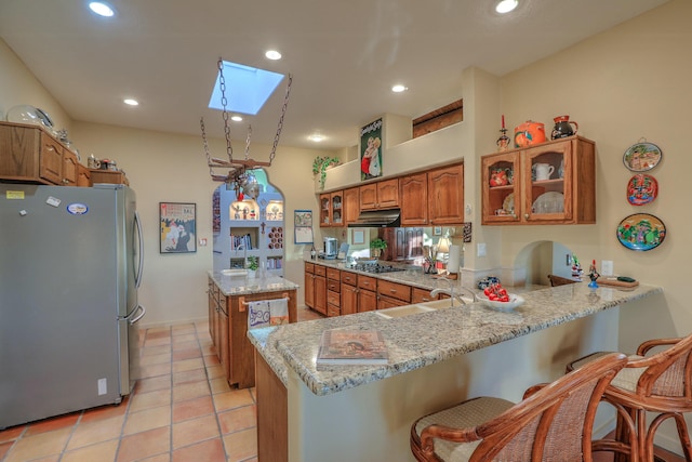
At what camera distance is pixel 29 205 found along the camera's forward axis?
2322 mm

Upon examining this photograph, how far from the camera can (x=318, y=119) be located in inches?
166

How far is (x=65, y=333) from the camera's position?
7.97 feet

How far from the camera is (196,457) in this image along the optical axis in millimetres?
2039

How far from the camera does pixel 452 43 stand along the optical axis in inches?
97.3

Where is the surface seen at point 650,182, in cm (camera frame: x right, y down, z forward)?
(203, -32, 210)

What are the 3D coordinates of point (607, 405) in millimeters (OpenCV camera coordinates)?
(1850, 1234, 2240)

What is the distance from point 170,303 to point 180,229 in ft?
3.62

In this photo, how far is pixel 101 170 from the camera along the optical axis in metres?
3.67

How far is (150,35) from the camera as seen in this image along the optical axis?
7.76 ft

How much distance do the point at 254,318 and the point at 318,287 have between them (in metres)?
2.34

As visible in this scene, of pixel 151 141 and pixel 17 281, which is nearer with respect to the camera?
pixel 17 281

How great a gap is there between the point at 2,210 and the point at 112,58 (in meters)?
1.46

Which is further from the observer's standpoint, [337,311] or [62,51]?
[337,311]

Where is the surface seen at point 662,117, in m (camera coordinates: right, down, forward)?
(2.07, -0.74, 2.07)

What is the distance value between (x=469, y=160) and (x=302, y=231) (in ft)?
11.4

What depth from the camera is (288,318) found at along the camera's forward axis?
302 centimetres

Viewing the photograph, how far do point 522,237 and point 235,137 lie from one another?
4.27 meters

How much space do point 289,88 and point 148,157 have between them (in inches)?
107

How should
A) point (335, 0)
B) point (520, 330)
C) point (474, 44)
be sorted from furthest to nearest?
point (474, 44), point (335, 0), point (520, 330)

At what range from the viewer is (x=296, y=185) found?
5.66 metres

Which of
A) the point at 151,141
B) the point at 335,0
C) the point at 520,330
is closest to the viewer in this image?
the point at 520,330

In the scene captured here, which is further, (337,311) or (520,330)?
(337,311)
